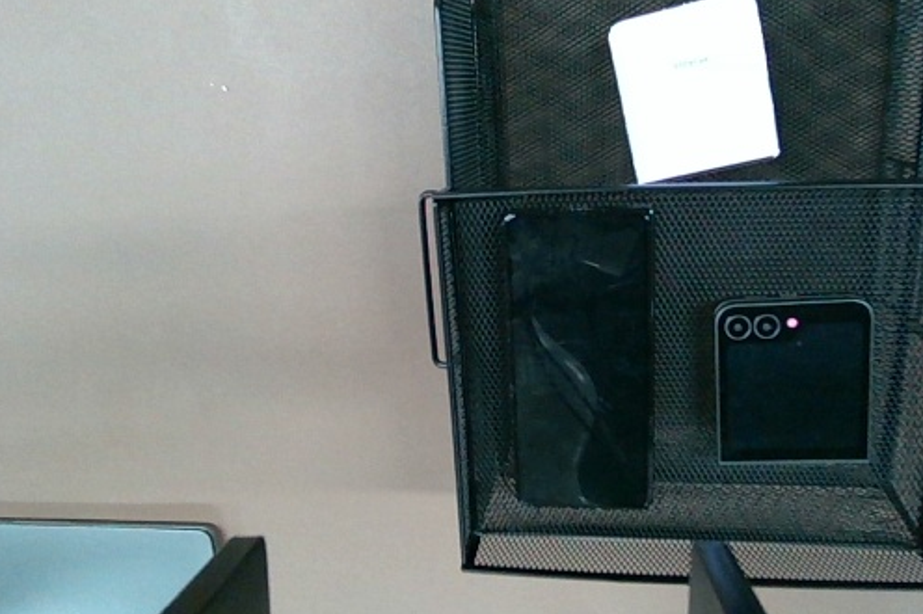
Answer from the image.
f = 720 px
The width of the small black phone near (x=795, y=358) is 7.0 centimetres.
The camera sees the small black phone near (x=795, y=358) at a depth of 33.7 centimetres.
